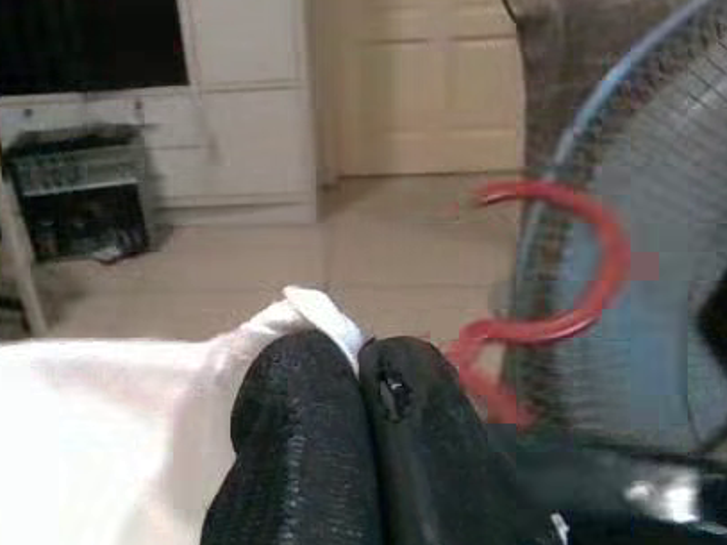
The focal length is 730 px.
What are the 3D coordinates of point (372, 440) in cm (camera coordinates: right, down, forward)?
(0.1, 1.7, 7.4)

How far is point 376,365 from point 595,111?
0.463 metres

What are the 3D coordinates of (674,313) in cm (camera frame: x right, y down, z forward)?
(19.6, 2.7, 48.1)

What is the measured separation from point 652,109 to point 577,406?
0.655 ft

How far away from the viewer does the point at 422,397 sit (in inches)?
3.03

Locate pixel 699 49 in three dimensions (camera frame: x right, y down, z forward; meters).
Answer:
(0.205, -0.137, 0.473)

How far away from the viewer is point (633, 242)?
19.23 inches

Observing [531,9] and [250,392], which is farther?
[531,9]

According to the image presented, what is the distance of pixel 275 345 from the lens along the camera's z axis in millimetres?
92

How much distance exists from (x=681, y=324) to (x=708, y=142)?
11.3 centimetres

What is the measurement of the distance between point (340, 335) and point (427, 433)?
1.23 inches

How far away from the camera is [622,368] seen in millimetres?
495

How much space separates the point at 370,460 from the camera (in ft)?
0.230

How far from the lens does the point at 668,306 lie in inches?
18.97

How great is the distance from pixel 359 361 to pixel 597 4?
0.814 meters

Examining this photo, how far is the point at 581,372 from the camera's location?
50.7 centimetres

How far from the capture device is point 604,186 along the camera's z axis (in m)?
0.497

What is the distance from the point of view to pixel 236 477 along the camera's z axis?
0.067m

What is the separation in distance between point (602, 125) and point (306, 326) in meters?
0.445
